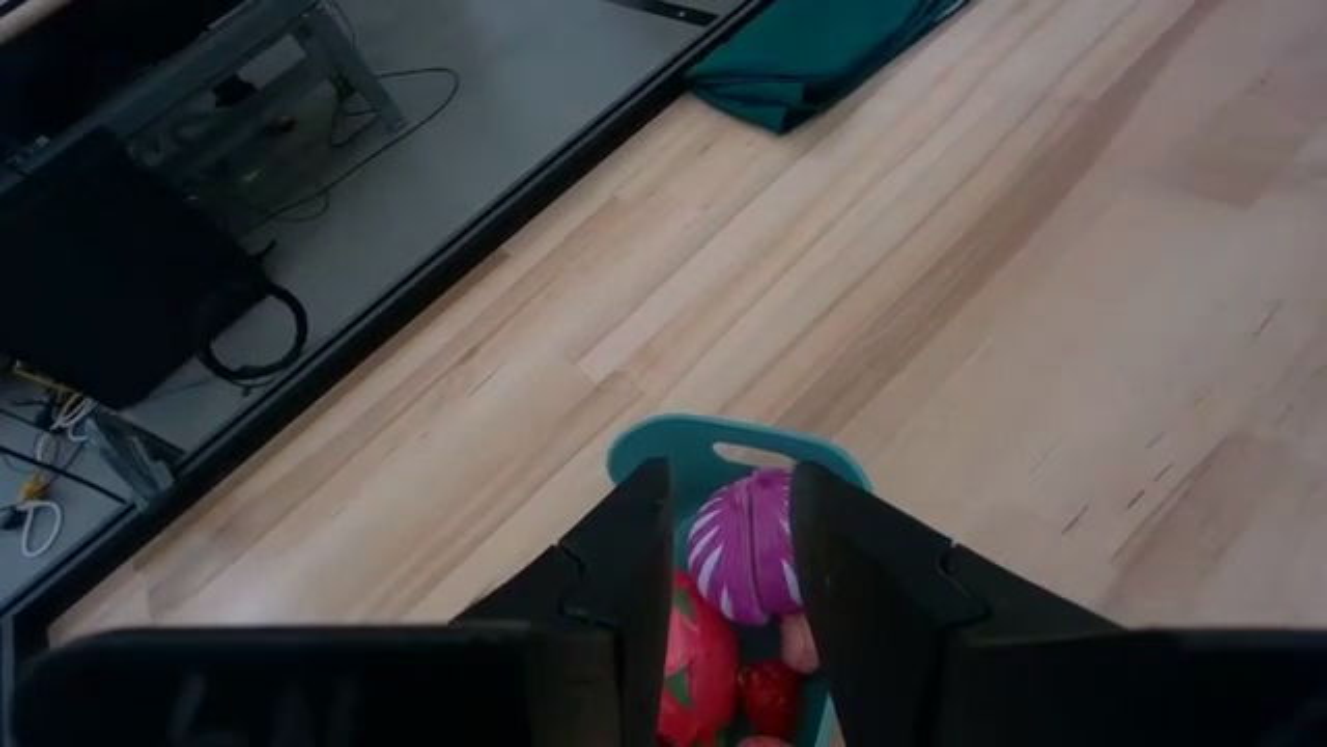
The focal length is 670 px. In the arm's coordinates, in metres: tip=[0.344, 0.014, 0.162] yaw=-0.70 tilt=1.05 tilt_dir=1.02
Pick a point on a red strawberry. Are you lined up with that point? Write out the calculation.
Red strawberry: at (768, 681)
Going straight down, the gripper lands at: (812, 713)
Offset right in the picture ≈ -0.013 m
Offset up in the picture ≈ 0.009 m
Picture right, in the arm's axes = (cos(yaw), sin(yaw)) = (cos(-0.70), sin(-0.70)) = (0.765, -0.644)
Picture up, in the arm's axes = (-sin(yaw), cos(yaw)) = (0.644, 0.765)
Move = offset right × picture right + offset up × picture up = -0.013 × (0.765, -0.644) + 0.009 × (0.644, 0.765) = (-0.004, 0.015) m
Target = tip + move = (0.344, 0.014) + (-0.004, 0.015) = (0.340, 0.029) m
Distance to move = √((-0.004)² + 0.015²) = 0.016 m
Lined up (within 0.02 m)? 0.016 < 0.02, so yes
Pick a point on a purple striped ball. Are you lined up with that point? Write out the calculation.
Purple striped ball: at (739, 538)
Going straight down, the gripper lands at: (812, 713)
Offset right in the picture ≈ -0.015 m
Offset up in the picture ≈ 0.045 m
Picture right, in the arm's axes = (cos(yaw), sin(yaw)) = (cos(-0.70), sin(-0.70)) = (0.765, -0.644)
Picture up, in the arm's axes = (-sin(yaw), cos(yaw)) = (0.644, 0.765)
Move = offset right × picture right + offset up × picture up = -0.015 × (0.765, -0.644) + 0.045 × (0.644, 0.765) = (0.018, 0.044) m
Target = tip + move = (0.344, 0.014) + (0.018, 0.044) = (0.362, 0.058) m
Distance to move = √(0.018² + 0.044²) = 0.048 m
Lined up (within 0.02 m)? 0.048 ≥ 0.02, so no
